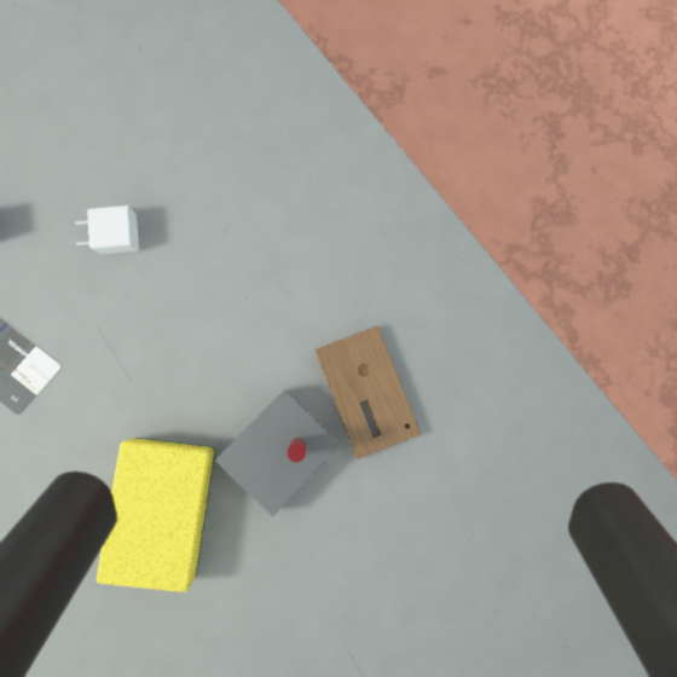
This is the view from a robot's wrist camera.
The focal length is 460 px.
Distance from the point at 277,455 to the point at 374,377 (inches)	4.2
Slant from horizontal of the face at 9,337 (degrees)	0
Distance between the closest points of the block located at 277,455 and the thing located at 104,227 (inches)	7.2
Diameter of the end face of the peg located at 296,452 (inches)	0.6
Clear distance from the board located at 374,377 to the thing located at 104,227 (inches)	7.2
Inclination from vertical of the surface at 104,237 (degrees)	89
